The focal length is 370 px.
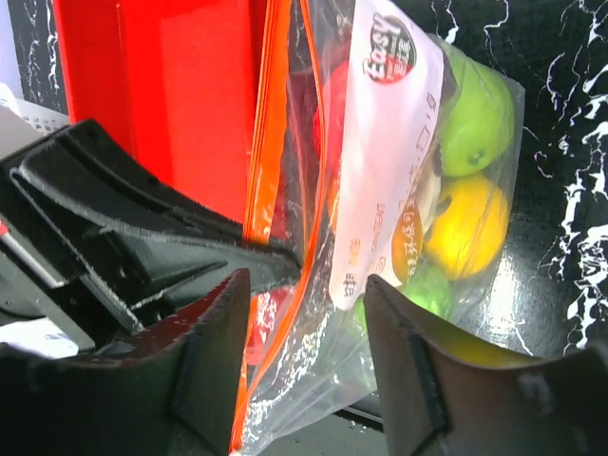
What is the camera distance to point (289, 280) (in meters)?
0.17

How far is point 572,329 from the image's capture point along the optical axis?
12.14 inches

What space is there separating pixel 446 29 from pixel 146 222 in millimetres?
294

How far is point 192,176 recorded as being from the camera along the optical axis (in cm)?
48.6

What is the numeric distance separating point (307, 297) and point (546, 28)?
278mm

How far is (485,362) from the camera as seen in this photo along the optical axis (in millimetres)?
64

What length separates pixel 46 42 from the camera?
58.9 cm

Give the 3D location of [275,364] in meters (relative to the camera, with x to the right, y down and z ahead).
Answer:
(-0.016, 0.068, 0.190)

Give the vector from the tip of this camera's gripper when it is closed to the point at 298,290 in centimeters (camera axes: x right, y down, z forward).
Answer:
(-0.3, 0.8, 2.8)

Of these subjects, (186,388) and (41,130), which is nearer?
(186,388)

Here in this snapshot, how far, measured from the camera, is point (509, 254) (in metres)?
0.32

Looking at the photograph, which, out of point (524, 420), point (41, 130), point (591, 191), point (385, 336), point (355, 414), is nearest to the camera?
point (524, 420)

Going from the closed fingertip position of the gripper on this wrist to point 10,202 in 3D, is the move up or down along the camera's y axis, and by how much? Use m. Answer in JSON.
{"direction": "up", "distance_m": 0.030}

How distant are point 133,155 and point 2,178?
0.42 meters

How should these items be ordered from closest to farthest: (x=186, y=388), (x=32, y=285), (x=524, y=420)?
(x=524, y=420), (x=186, y=388), (x=32, y=285)

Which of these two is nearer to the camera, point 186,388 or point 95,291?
point 186,388

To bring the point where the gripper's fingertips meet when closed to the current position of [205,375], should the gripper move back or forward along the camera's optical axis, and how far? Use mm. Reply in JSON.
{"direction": "back", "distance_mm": 65}

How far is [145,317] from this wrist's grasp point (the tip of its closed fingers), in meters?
0.08

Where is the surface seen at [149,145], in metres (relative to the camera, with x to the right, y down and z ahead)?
(-0.219, -0.120, 0.513)

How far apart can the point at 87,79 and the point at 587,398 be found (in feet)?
1.87

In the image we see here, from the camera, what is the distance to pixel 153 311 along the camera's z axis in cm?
17.4

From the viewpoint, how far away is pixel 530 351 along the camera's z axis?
1.076 ft

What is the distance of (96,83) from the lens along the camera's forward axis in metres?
0.48

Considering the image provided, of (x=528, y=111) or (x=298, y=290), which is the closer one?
(x=298, y=290)

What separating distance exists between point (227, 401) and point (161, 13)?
0.50 m

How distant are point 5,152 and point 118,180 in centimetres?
4.2

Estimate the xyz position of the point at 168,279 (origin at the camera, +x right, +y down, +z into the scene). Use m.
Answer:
(-0.065, 0.022, 0.173)
